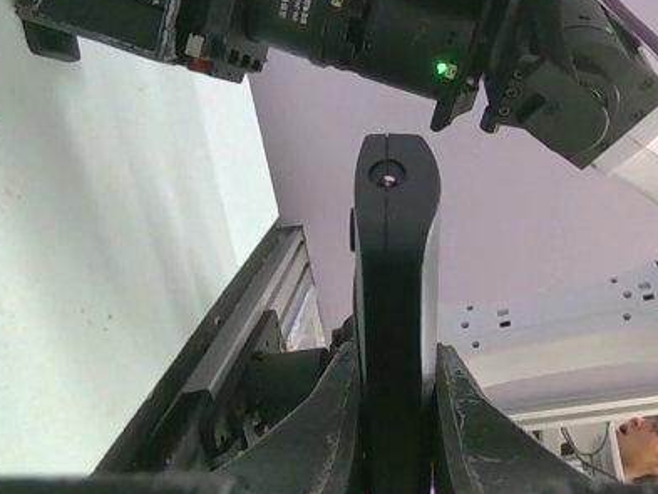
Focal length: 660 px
[request] Give me the depth of point (628,86). In metres, please. Tell me briefly.
[reply] Roughly 0.298 meters from the viewpoint.
[request] Tell me if point (633,303) is beyond 0.22 meters from the camera. Write 1 for yes and 0 for no.
[reply] 1
[request] In terms of distance to the camera, which is greater: point (69,355) or point (347,79)? Answer in a sentence.
[reply] Point (347,79) is the farther one.
[request] Let me know the depth of point (17,121). In metres, please. Tell me briefly.
[reply] Roughly 0.310 meters from the viewpoint.
[request] If you measured from the camera, would point (471,27) or point (195,92) be closer? Answer in a sentence.
[reply] Pretty sure it's point (471,27).
[request] Taking depth into account, what's the distance between point (471,27) and point (69,355)? In metres, please. Tell me briefly.
[reply] Just about 0.238 meters.
[request] Between point (17,121) and point (347,79), how far is it? In metres, please. Tell me briefly.
[reply] Close to 0.479 meters.
